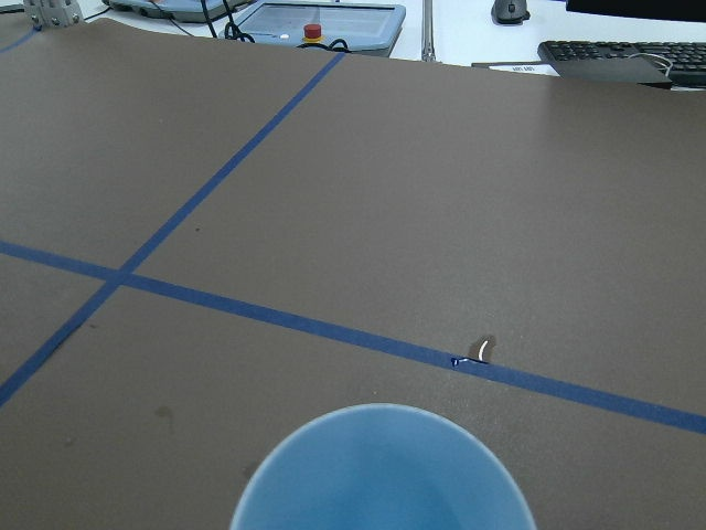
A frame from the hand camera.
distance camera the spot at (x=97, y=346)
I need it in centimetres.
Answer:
approximately 27.4 cm
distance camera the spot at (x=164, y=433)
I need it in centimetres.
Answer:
approximately 23.5 cm
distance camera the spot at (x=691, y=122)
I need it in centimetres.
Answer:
approximately 45.3 cm
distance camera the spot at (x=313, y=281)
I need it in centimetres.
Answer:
approximately 30.9 cm
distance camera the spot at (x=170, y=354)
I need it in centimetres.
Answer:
approximately 26.9 cm
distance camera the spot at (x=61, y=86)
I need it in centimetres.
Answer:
approximately 53.2 cm
